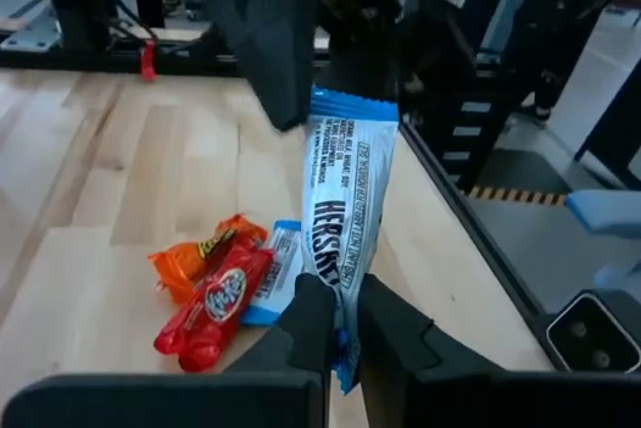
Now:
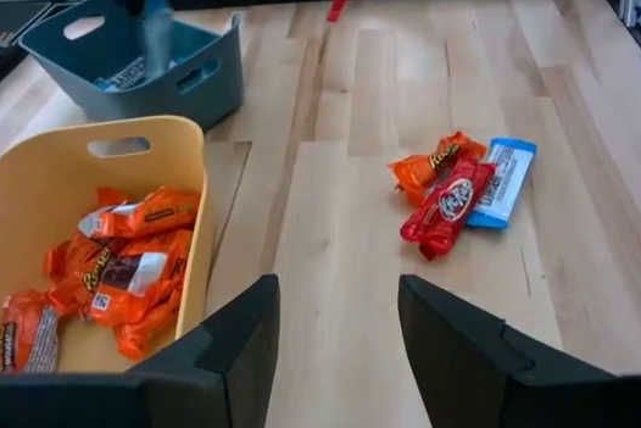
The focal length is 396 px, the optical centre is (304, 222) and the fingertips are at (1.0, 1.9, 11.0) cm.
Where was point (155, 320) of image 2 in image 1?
out of view
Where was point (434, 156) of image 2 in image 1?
[204, 244]
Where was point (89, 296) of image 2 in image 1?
out of view
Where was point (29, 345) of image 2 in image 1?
out of view
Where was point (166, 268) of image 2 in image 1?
out of view
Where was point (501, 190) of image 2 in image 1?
[281, 278]
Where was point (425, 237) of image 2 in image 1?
[187, 346]
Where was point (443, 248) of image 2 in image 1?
[209, 358]
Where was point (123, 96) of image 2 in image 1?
out of view
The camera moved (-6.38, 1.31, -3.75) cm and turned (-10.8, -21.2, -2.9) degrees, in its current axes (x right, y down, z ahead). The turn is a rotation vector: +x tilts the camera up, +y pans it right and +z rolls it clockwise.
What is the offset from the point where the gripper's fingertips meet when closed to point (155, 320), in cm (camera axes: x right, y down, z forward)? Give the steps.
In image 1: out of view, so can't triangulate
Estimated depth: about 23.5 cm
Right of the camera = (x - centre x) * depth / focal length = (155 - 304) * 23.5 / 396 = -8.8 cm
Down from the camera = (y - centre y) * depth / focal length = (320 - 222) * 23.5 / 396 = 5.8 cm
Offset = (right, down, depth) - fingertips = (-8.8, 5.8, 23.5) - (1.0, 1.9, 11.0) = (-9.8, 3.9, 12.5) cm
Between the fingers? no
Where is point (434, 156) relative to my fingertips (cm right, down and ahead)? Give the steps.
In image 1: (204, 244)
Lens distortion: small
With the camera's turn undone = (204, 244) rotated by (10.8, 21.2, 2.9) degrees = (354, 167)
Disparity in x = 354 - 434 = -80 px
Pixels from centre = 354 - 304 = 50 px
Depth = (focal length * move right - pixels from centre * move ahead) / disparity = (396 * (-6.38) - 50 * (-3.75)) / (-80) = (-2526.48 - (-187.5)) / (-80) = -2338.98 / (-80) = 29.2 cm
Right of the camera = (x - centre x) * depth / focal length = (434 - 304) * 29.2 / 396 = 9.6 cm
Down from the camera = (y - centre y) * depth / focal length = (156 - 222) * 29.2 / 396 = -4.9 cm
Offset = (right, down, depth) - fingertips = (9.6, -4.9, 29.2) - (1.0, 1.9, 11.0) = (8.6, -6.8, 18.2) cm
Between the fingers? no
